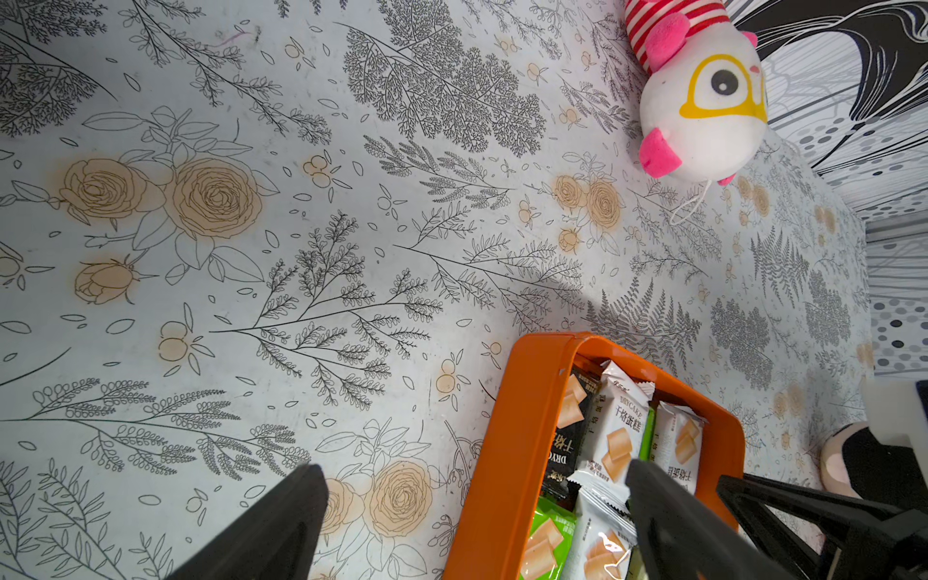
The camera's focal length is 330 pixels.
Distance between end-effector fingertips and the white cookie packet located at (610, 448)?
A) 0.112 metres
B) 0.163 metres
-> B
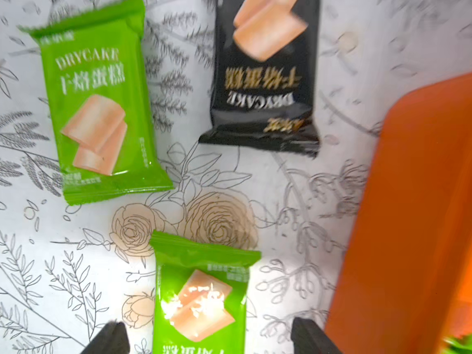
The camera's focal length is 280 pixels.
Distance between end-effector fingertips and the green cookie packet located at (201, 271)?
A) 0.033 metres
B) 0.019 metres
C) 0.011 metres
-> A
